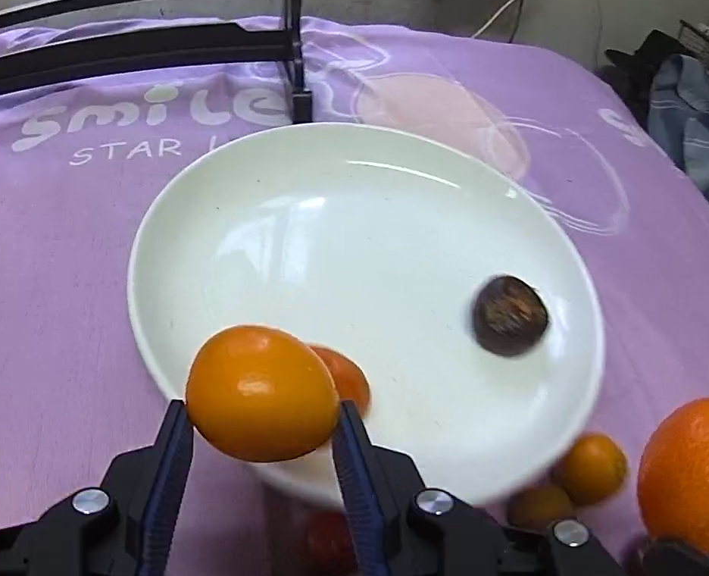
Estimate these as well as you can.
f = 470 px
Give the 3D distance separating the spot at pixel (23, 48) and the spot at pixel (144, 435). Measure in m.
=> 0.491 meters
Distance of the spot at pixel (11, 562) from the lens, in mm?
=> 53 millimeters
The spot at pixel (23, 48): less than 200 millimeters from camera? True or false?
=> false
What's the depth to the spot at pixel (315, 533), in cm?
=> 15.9 centimeters
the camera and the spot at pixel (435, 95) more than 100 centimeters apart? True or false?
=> false
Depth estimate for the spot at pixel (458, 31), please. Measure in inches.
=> 40.4 inches
